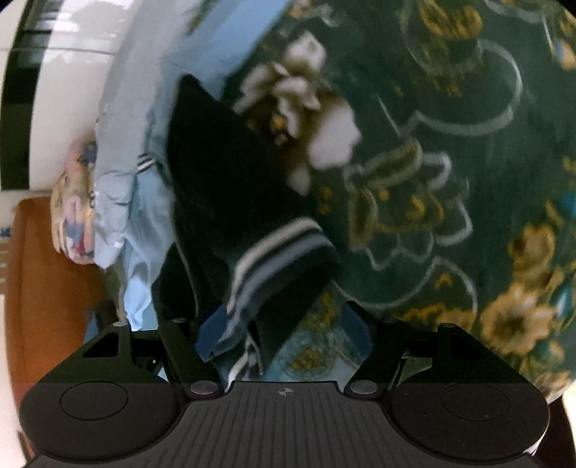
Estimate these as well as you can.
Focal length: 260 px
Question: distance from camera to the point at 430,175? [centimetres]
Answer: around 12.6 cm

Question: distance from camera to the dark green floral bedspread at pixel 449,143? [centimetres]
Answer: around 11.6 cm

Question: distance from camera to the point at 126,220? [centimetres]
Answer: around 61.8 cm

Question: distance from camera to the point at 89,320? [centimetres]
Answer: around 85.1 cm

